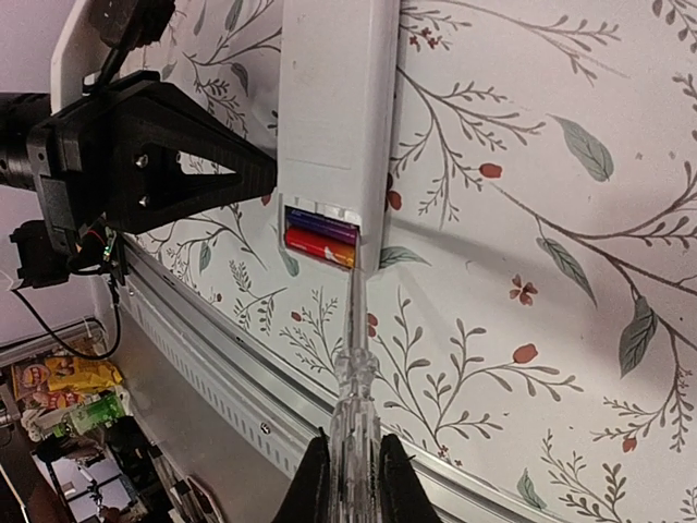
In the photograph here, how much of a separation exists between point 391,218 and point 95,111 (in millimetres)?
135

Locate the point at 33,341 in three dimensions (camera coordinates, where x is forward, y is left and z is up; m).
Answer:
(0.554, 0.648, -0.167)

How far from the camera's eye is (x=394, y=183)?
0.489ft

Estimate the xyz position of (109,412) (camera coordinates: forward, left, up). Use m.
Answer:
(0.721, 0.585, -0.371)

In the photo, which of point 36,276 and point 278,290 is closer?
point 278,290

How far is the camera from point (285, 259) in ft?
0.674

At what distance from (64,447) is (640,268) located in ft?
12.154

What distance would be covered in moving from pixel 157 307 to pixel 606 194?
40.6 cm

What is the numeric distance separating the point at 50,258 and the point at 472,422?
507 millimetres

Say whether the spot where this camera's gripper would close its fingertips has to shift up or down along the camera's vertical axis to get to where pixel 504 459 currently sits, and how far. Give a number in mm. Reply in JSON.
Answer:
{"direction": "down", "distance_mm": 40}

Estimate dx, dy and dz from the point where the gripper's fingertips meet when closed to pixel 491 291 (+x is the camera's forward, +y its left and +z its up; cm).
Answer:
(4.0, -5.2, 4.0)

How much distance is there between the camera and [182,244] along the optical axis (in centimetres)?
28.8

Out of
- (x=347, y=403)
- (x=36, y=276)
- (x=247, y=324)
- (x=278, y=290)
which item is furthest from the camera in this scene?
(x=36, y=276)

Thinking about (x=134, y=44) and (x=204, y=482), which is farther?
(x=204, y=482)

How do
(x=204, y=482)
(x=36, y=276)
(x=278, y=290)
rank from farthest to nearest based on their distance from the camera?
(x=204, y=482) → (x=36, y=276) → (x=278, y=290)

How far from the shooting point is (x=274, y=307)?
0.223 meters

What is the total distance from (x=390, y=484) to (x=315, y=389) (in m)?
0.159

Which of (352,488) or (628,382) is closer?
(352,488)

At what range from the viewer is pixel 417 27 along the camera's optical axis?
12.3 cm

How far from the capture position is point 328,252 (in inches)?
6.39

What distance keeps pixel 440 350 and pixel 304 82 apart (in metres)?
0.128

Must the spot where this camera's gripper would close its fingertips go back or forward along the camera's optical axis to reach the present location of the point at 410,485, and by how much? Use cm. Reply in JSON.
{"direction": "back", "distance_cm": 2.8}

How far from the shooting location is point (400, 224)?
15.3 centimetres

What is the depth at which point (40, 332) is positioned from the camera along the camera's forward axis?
0.574 metres

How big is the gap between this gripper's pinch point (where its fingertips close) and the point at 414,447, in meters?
0.102

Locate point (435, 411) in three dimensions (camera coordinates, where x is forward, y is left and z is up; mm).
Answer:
(164, -40, -72)

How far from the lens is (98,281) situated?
0.580 meters
